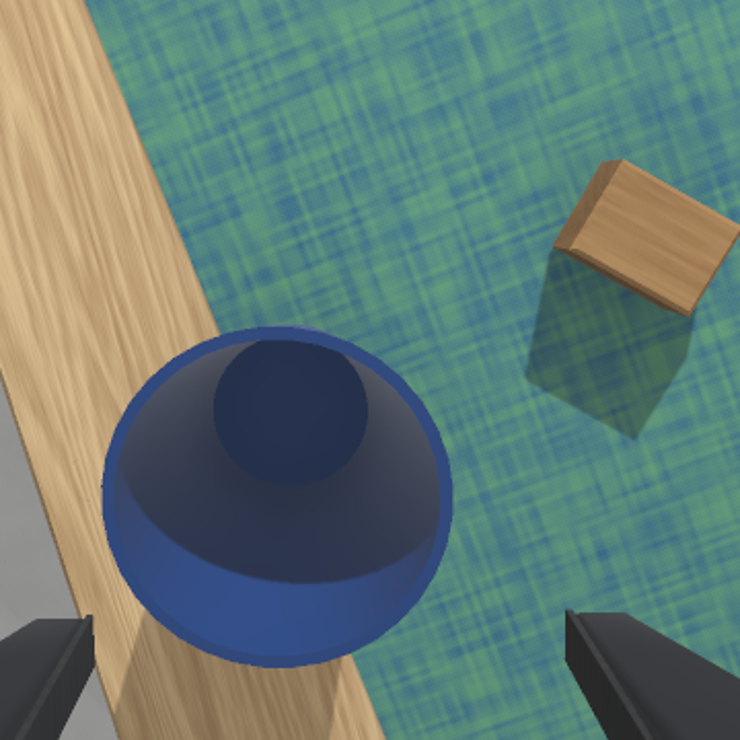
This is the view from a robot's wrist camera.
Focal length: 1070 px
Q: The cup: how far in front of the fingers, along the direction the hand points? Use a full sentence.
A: Depth-wise, along the approach, the cup lies in front of the fingers by 20 cm.
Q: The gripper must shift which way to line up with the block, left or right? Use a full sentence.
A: The lateral correction needed for the block is to the right.
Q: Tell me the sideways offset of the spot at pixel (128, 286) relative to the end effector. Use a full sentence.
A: I need to move sideways to line up with the spot at pixel (128, 286), and the move is 7 cm to the left.
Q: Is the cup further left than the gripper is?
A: Yes.
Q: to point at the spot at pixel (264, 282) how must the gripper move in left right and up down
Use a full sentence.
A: To aim the arm at the spot at pixel (264, 282), jog it 2 cm to the left and 4 cm up.
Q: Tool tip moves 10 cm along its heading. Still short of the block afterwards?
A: Yes.
